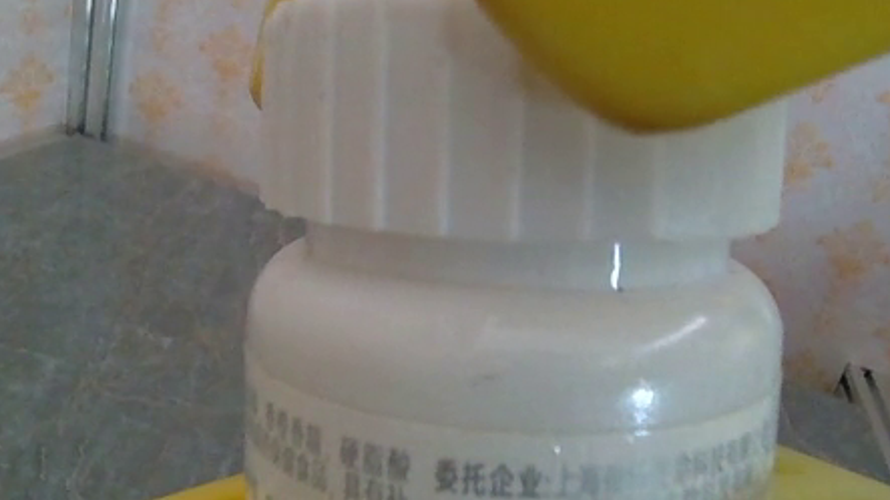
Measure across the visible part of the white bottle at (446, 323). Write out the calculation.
True span ≈ 4.0 cm
Edges: (249, 321), (778, 328)
Apparent span = sqrt((778 - 249)^2 + (328 - 321)^2) = 529 px
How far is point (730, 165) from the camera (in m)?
0.06
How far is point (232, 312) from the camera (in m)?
0.51
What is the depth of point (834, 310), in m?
0.65
